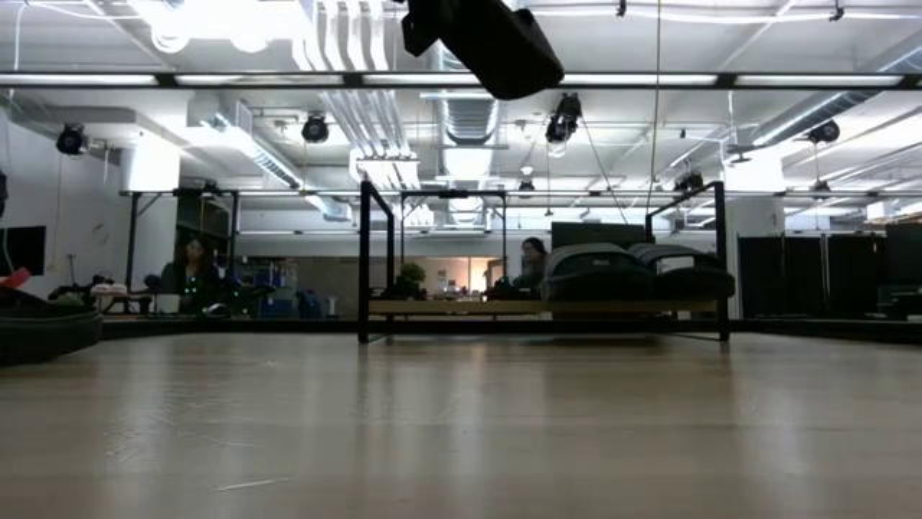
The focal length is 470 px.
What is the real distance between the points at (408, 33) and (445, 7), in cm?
4.3
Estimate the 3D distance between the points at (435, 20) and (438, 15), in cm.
0.6
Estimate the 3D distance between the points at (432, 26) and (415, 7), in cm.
2.9
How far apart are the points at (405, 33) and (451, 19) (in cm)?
4.7
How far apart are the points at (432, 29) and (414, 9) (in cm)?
2.9
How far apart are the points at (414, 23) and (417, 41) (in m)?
0.015
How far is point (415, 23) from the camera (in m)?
0.440
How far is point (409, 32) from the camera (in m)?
0.445
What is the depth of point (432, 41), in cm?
45.2
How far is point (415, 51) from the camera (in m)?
0.459
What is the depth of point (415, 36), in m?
0.445
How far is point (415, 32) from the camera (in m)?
0.443
